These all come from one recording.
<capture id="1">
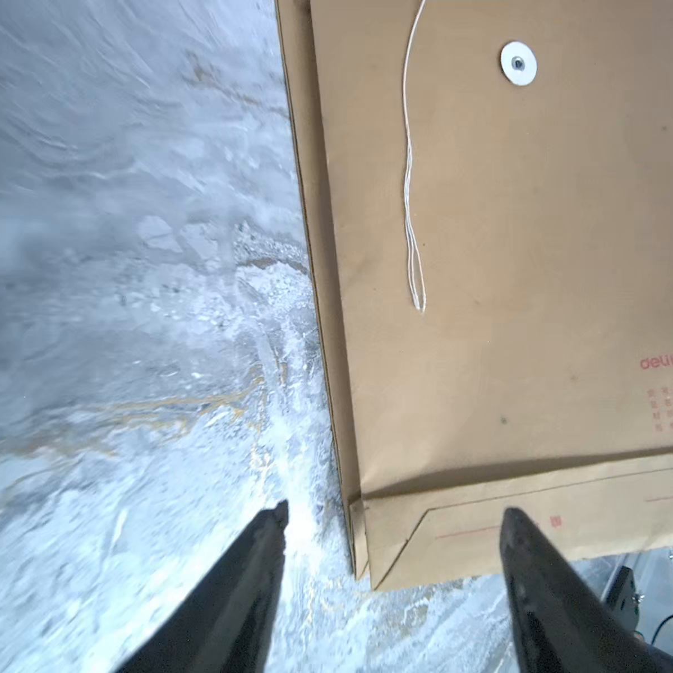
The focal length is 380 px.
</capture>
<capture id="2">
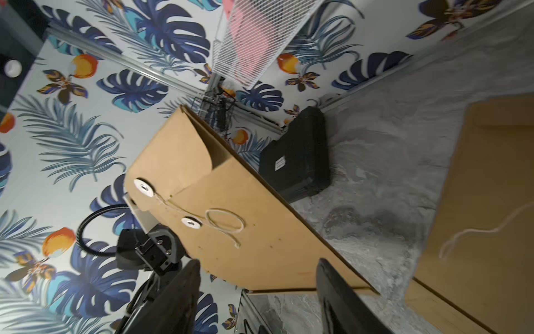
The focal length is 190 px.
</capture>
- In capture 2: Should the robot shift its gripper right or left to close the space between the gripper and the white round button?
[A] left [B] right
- [A]
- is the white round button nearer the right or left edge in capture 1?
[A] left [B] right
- [B]
